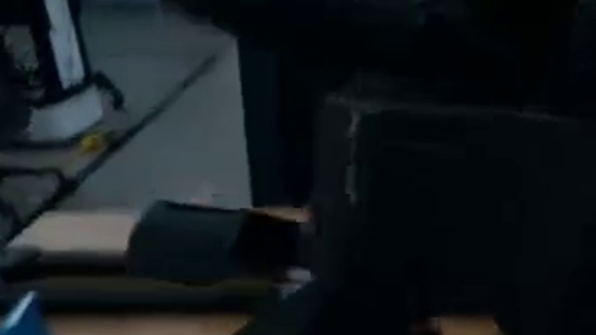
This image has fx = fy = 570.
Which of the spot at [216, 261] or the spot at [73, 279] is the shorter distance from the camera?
The spot at [216, 261].

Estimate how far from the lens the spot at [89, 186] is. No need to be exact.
2.5 m.

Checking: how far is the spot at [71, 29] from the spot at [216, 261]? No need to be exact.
3.0 m.

